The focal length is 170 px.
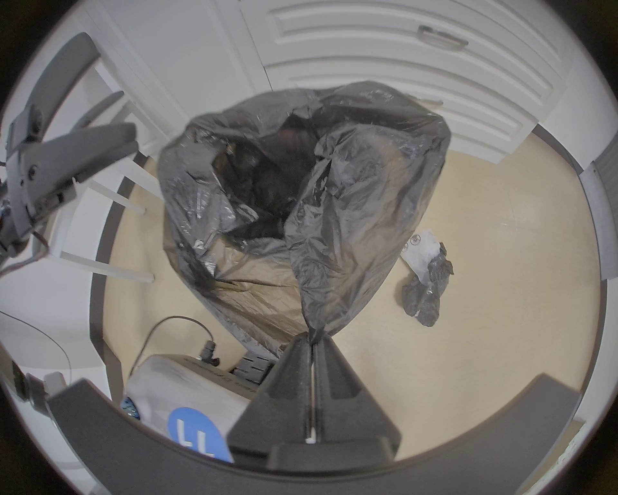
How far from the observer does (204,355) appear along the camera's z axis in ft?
0.863

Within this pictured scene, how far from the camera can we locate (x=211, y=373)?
178 millimetres

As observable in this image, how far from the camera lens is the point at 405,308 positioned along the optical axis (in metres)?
0.302

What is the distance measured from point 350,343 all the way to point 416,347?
0.514 ft

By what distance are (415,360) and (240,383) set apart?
364mm

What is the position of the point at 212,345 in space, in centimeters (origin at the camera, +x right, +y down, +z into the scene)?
(-20.0, 20.0, 28.4)

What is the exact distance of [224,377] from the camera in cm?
17.8

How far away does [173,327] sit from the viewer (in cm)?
41.2

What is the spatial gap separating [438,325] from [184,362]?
505 millimetres

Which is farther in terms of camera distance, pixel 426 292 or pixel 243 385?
pixel 426 292

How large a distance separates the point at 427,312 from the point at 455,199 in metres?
0.337

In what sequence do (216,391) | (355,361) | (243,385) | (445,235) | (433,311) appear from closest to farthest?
(216,391)
(243,385)
(433,311)
(355,361)
(445,235)

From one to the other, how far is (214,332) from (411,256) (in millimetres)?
524

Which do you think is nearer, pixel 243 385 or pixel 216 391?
pixel 216 391

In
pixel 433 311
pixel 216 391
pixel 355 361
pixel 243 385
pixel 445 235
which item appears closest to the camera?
pixel 216 391

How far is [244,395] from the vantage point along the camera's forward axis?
0.156 m

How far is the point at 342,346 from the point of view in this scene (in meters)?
0.335

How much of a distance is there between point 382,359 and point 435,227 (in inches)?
13.70

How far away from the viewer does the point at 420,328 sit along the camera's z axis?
1.035 ft

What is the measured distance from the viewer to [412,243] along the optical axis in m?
0.321

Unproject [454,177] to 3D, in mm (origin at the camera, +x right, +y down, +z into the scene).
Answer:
(450, -218, 393)

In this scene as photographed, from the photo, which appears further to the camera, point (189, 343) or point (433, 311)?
point (189, 343)

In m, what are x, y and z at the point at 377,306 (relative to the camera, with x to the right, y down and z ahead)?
(0.153, 0.131, 0.348)
